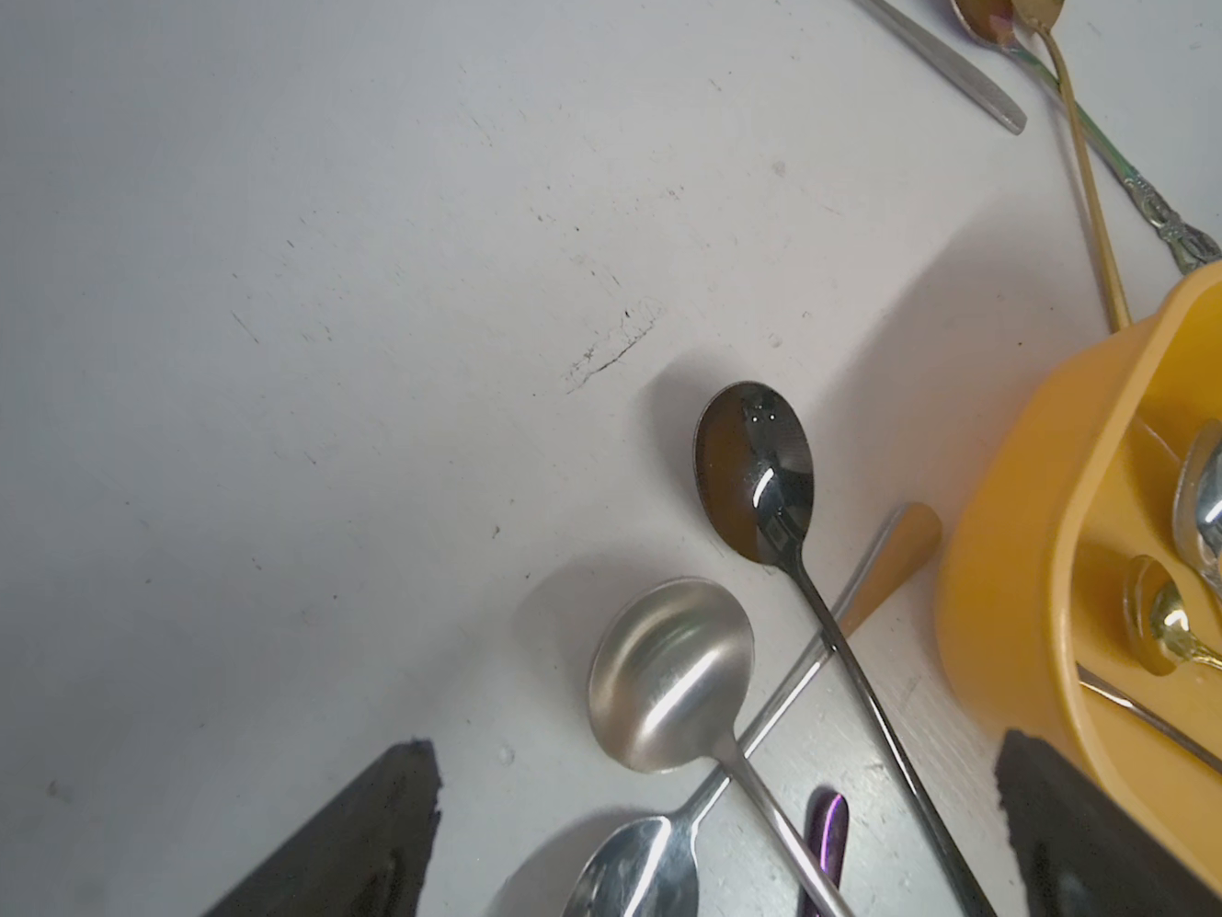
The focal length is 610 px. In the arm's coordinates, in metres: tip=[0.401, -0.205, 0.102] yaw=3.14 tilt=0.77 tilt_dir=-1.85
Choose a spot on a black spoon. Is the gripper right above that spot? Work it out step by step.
Black spoon: at (756, 473)
Where the gripper would land: (619, 687)
Gap right in the picture ≈ 0.039 m
Gap up in the picture ≈ 0.053 m
Picture right, in the arm's axes = (cos(yaw), sin(yaw)) = (cos(3.14), sin(3.14)) = (-1.000, 0.002)
Picture up, in the arm's axes = (-sin(yaw), cos(yaw)) = (-0.002, -1.000)
Move = gap right · picture right + gap up · picture up = 0.039 · (-1.000, 0.002) + 0.053 · (-0.002, -1.000) = (-0.039, -0.053) m
New position = tip + move = (0.401, -0.205) + (-0.039, -0.053) = (0.362, -0.258) m
Length of the move = √((-0.039)² + (-0.053)²) = 0.066 m
Lined up (within 0.02 m)? 0.066 ≥ 0.02, so no
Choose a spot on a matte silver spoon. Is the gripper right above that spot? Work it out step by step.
Matte silver spoon: at (668, 673)
Where the gripper would land: (619, 687)
Gap right in the picture ≈ 0.013 m
Gap up in the picture ≈ 0.002 m
Picture right, in the arm's axes = (cos(yaw), sin(yaw)) = (cos(3.14), sin(3.14)) = (-1.000, 0.002)
Picture up, in the arm's axes = (-sin(yaw), cos(yaw)) = (-0.002, -1.000)
Move = gap right · picture right + gap up · picture up = 0.013 · (-1.000, 0.002) + 0.002 · (-0.002, -1.000) = (-0.013, -0.002) m
New position = tip + move = (0.401, -0.205) + (-0.013, -0.002) = (0.388, -0.207) m
Length of the move = √((-0.013)² + (-0.002)²) = 0.013 m
Lined up (within 0.02 m)? 0.013 < 0.02, so yes
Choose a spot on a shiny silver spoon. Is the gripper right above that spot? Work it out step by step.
Shiny silver spoon: at (639, 865)
Where the gripper would land: (619, 687)
Gap right in the picture ≈ 0.008 m
Gap up in the picture ≈ -0.043 m
Picture right, in the arm's axes = (cos(yaw), sin(yaw)) = (cos(3.14), sin(3.14)) = (-1.000, 0.002)
Picture up, in the arm's axes = (-sin(yaw), cos(yaw)) = (-0.002, -1.000)
Move = gap right · picture right + gap up · picture up = 0.008 · (-1.000, 0.002) + (-0.043) · (-0.002, -1.000) = (-0.008, 0.043) m
New position = tip + move = (0.401, -0.205) + (-0.008, 0.043) = (0.393, -0.162) m
Length of the move = √((-0.008)² + 0.043²) = 0.044 m
Lined up (within 0.02 m)? 0.044 ≥ 0.02, so no
